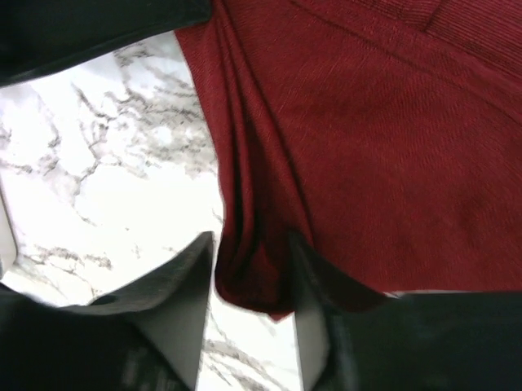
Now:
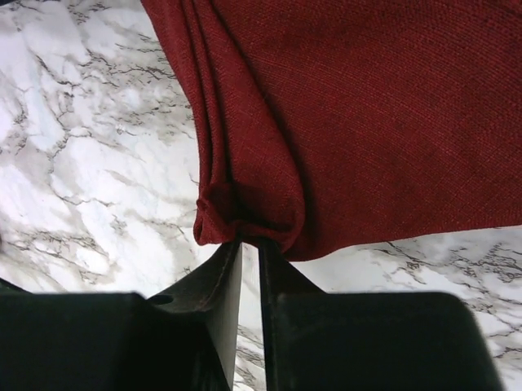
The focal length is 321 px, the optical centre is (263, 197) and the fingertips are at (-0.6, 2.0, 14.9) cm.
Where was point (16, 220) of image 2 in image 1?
[36, 235]
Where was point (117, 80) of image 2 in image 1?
[152, 118]
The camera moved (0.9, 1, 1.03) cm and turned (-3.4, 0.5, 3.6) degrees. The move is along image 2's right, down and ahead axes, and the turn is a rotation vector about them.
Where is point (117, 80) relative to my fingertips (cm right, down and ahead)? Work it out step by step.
Same point in image 1: (152, 118)
Lens distortion: small
With the camera's turn undone = (152, 118) rotated by (3.4, -0.5, -3.6) degrees = (142, 105)
Parallax in x = 142 − 117 = 25 px
Pixels from centre = 142 − 263 = -121 px
Depth = (focal length × move right − pixels from centre × move ahead) / parallax = (321 × 0.9 − (-121) × 1.03) / 25 = (288.9 − (-124.63)) / 25 = 413.53 / 25 = 16.5 cm
Right of the camera = (x − centre x) × depth / focal length = (117 − 263) × 16.5 / 321 = -7.5 cm
Down from the camera = (y − centre y) × depth / focal length = (80 − 197) × 16.5 / 321 = -6.0 cm
From the fingertips = (right, down, depth) − fingertips = (-7.5, -6.0, 16.5) − (-0.6, 2.0, 14.9) = (-6.9, -8.0, 1.6) cm
Between the fingers? no
